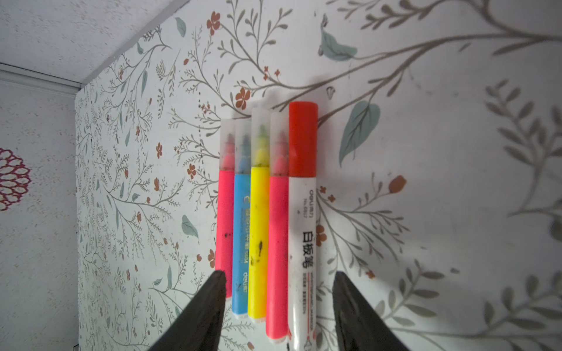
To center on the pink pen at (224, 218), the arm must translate left.
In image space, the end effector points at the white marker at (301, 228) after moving up.
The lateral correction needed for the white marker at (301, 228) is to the right.
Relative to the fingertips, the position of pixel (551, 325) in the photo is lower.
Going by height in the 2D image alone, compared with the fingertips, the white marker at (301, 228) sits higher.
